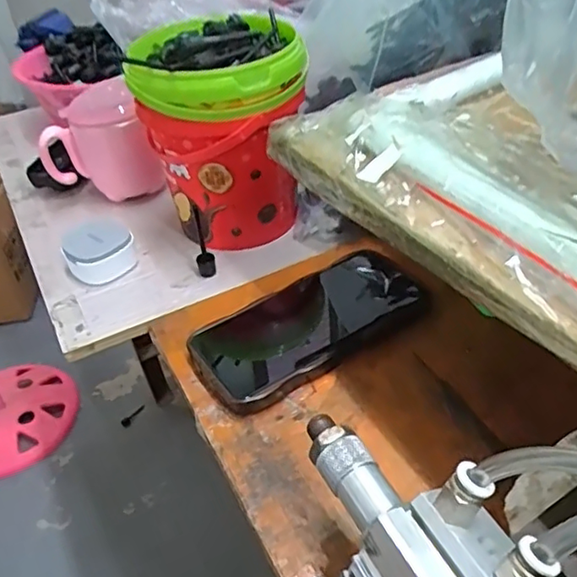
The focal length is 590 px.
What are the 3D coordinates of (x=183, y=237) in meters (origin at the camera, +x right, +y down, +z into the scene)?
(-0.094, -0.045, 0.535)

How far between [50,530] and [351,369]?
959mm

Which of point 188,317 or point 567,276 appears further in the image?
point 188,317

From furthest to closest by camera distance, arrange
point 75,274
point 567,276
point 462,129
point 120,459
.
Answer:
1. point 120,459
2. point 75,274
3. point 462,129
4. point 567,276

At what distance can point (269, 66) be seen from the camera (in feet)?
1.361

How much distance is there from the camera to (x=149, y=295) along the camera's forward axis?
484mm

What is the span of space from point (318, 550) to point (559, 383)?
17.9cm

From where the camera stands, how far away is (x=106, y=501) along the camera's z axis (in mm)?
1132

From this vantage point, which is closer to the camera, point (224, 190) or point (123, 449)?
point (224, 190)

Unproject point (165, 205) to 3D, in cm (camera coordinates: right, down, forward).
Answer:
(-11.7, -7.8, 56.9)

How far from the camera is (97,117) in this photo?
52.7 centimetres

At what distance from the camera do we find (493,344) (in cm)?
38.9

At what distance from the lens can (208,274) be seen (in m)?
0.486

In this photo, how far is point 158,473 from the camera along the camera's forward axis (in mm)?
1145

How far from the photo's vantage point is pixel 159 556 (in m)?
1.097

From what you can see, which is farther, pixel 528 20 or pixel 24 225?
pixel 24 225

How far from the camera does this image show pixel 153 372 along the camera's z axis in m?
1.225

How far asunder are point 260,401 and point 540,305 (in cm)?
19.2

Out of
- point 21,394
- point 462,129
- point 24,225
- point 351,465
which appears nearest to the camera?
point 351,465

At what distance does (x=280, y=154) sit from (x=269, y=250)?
5.54 inches

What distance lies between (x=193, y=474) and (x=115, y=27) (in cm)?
83.4

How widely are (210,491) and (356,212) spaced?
36.16 inches

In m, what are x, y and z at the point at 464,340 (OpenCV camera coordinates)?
(0.117, 0.034, 0.395)
